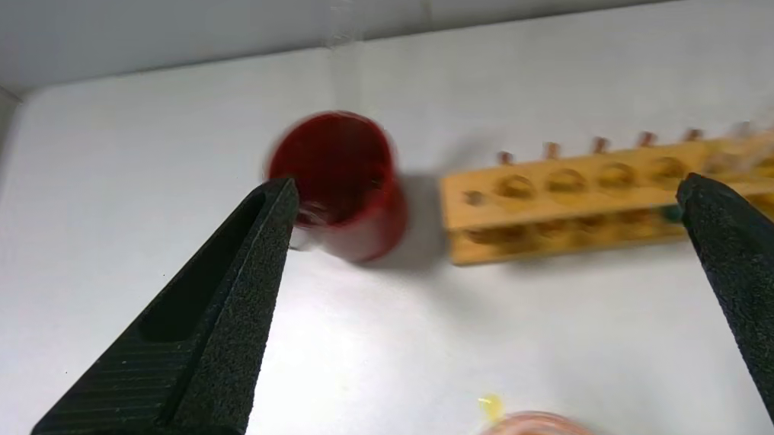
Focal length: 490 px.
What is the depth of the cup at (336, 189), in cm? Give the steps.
Real size ≈ 10.6 cm
Edges: (312, 116), (361, 262)
Size in pixels = √((361 − 312)² + (262 − 116)²) = 154 px
Depth = focal length × real size ÷ size in pixels = 490 × 10.6 ÷ 154 = 33.7 cm
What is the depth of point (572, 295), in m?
0.344
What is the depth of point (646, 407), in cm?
31.3
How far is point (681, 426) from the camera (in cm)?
30.8
